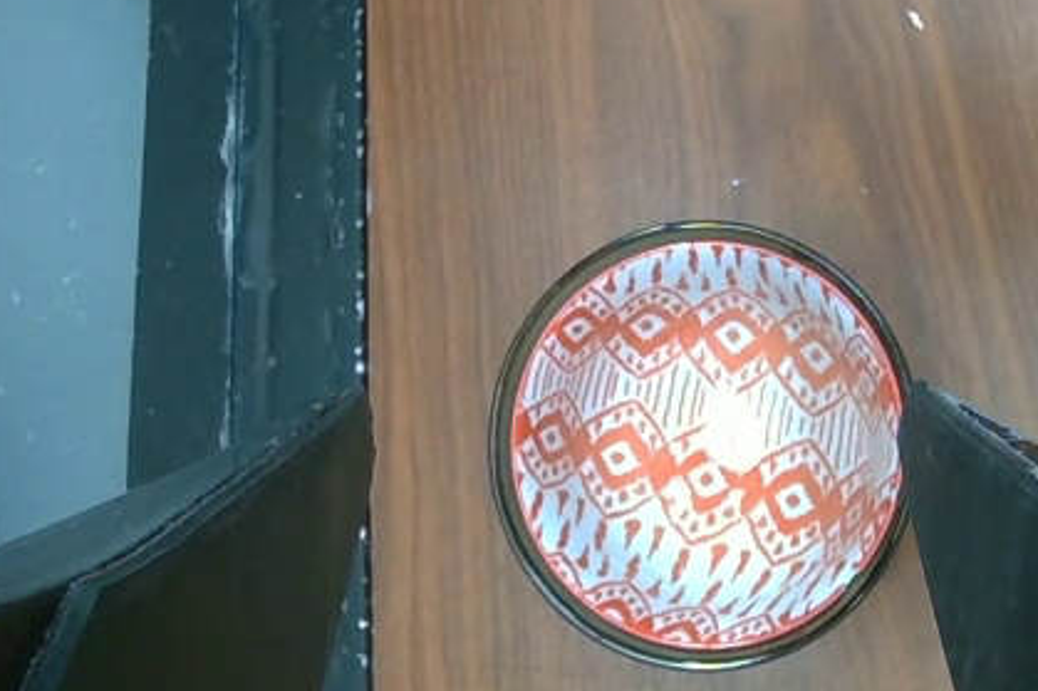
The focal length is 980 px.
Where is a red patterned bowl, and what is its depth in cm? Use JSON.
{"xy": [697, 414], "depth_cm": 33.2}
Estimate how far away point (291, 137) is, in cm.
42.1
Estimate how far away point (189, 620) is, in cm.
9.0
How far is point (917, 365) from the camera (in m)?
0.33
